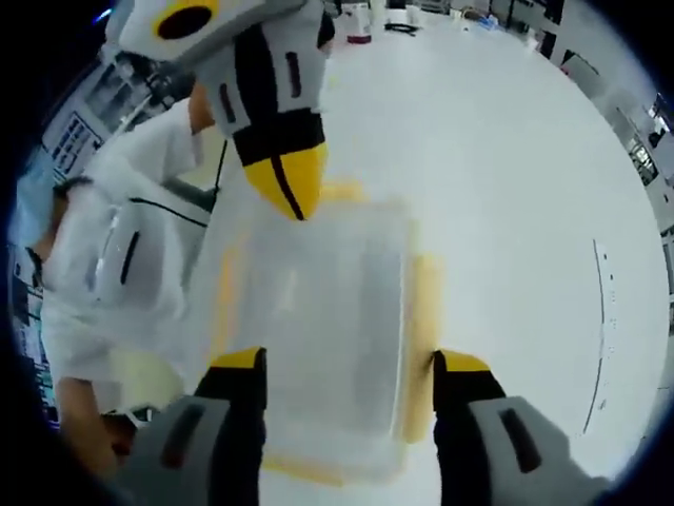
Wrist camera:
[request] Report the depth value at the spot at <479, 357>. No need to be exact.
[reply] The spot at <479, 357> sits about 16cm away.
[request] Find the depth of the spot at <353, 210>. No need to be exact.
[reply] Looks like 22cm.
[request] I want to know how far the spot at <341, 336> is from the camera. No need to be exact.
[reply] It's 18cm away.
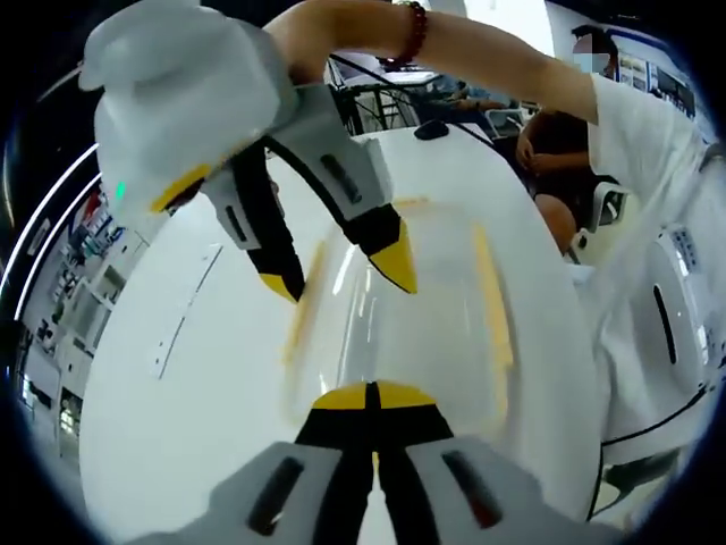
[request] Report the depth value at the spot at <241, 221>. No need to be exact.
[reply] The spot at <241, 221> sits about 13cm away.
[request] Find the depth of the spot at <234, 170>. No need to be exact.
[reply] Looks like 10cm.
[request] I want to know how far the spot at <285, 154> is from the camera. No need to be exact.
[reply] It's 9cm away.
